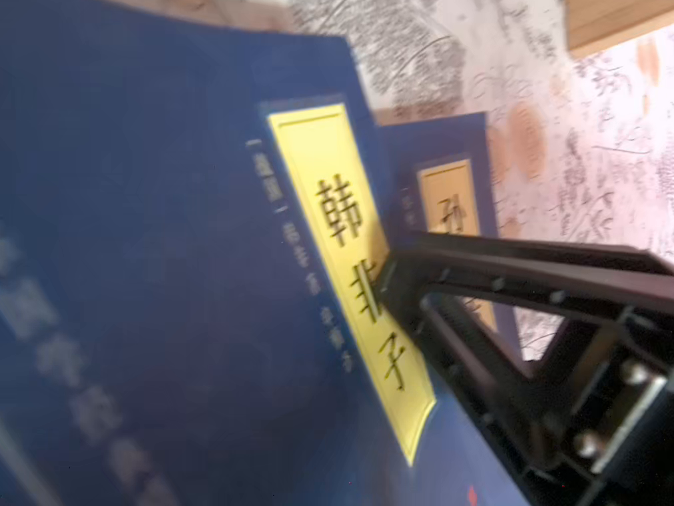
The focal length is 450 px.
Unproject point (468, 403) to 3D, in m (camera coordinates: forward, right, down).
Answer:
(0.113, 0.036, 0.038)

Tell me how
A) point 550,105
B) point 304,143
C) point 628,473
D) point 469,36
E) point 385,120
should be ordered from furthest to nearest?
point 550,105 > point 469,36 > point 385,120 > point 304,143 > point 628,473

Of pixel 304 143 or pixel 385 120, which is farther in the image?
pixel 385 120

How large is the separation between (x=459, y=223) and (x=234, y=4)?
10.9cm

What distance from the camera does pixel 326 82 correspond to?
0.497 feet

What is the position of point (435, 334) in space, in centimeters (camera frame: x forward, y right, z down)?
(11.7, 2.7, 2.1)

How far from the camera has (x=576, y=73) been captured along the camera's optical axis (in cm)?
28.3

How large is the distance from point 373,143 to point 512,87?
11.4cm

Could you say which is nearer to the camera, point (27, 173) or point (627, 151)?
point (27, 173)

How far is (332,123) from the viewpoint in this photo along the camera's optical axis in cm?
15.0

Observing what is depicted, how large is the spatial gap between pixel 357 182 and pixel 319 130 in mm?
20

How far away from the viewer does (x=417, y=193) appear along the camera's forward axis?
0.574 feet

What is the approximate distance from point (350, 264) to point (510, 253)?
5.1 centimetres

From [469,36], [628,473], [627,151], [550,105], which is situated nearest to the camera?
[628,473]

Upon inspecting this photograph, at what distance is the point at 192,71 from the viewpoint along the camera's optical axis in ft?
0.411

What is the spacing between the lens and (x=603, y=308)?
0.304ft

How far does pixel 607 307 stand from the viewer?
0.092 m

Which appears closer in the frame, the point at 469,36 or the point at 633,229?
the point at 469,36

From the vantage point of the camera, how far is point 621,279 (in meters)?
0.095

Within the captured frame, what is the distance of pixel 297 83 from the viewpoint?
0.474 feet

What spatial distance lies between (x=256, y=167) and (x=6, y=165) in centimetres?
5.1

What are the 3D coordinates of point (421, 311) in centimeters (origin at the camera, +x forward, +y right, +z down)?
(11.8, 2.3, 1.5)
